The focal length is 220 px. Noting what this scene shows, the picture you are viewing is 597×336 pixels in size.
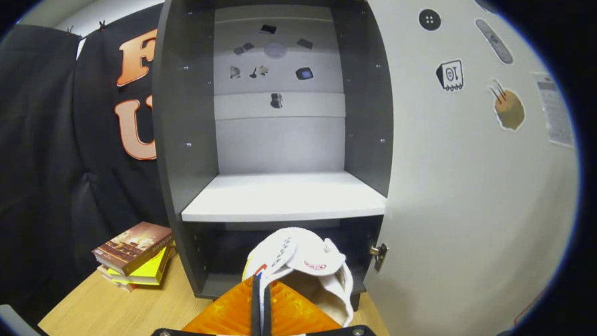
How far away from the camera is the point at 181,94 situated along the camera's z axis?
302 mm

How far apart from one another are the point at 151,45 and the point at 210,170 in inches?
29.95

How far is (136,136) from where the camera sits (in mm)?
695

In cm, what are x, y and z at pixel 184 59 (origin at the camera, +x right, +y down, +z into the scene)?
(-18.7, -22.7, 30.3)

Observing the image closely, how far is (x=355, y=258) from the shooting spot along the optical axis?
439 millimetres

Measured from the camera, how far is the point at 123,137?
687mm

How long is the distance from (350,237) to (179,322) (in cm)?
46.8

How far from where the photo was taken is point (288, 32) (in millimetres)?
508

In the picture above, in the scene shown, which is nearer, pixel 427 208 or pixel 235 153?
pixel 427 208

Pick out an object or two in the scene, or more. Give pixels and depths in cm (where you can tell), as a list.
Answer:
- table (116,322): 23.7 cm
- white shoe (304,266)
- cabinet (284,119): 54.5 cm
- door (470,192)

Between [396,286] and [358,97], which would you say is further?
[358,97]

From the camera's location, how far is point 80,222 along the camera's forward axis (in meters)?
0.564

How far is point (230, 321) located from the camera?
7.4cm

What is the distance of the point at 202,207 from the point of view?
12.16 inches

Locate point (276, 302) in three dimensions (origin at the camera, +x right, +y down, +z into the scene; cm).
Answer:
(-0.9, 8.5, 9.9)

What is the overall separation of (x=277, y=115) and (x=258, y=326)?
0.526 meters

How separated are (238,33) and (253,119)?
1.003 ft

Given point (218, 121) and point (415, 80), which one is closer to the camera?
point (415, 80)
